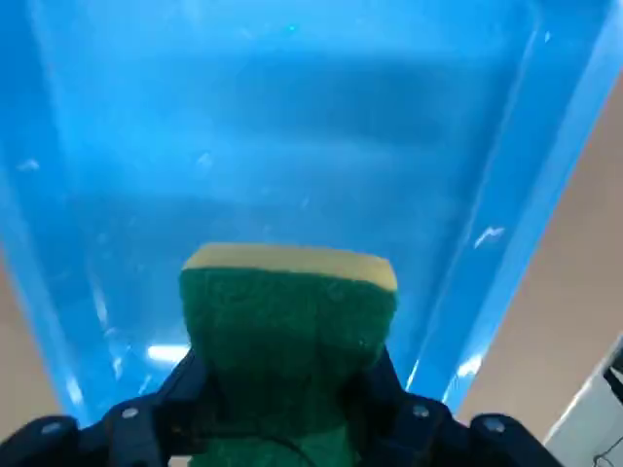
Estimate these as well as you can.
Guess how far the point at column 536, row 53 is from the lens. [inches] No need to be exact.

Around 7 in.

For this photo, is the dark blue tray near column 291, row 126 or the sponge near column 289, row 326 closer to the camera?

The sponge.

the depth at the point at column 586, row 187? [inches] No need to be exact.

Around 8 in.

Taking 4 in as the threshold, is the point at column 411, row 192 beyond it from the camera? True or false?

True.

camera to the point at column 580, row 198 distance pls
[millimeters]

Around 210 mm.

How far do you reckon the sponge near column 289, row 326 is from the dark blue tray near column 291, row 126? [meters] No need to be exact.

Around 0.11 m.

